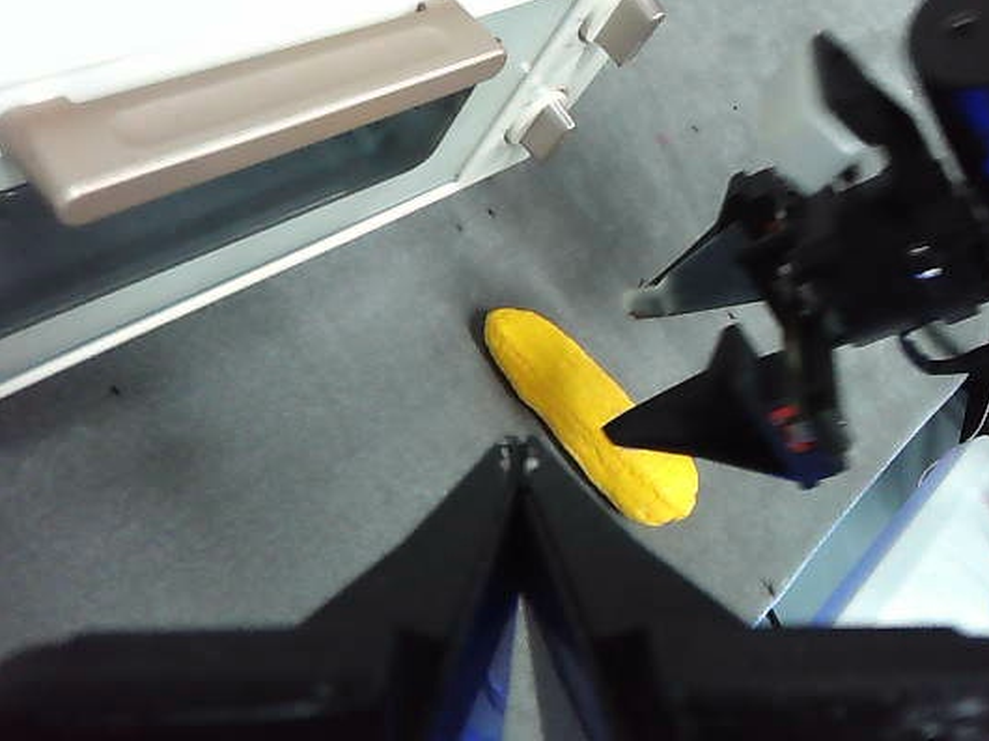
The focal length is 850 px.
To line the gripper up with the beige handle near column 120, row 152, it should move 9cm left and 3cm up.
Along the gripper's pointing direction, the beige handle lies ahead of the fingertips by 8cm.
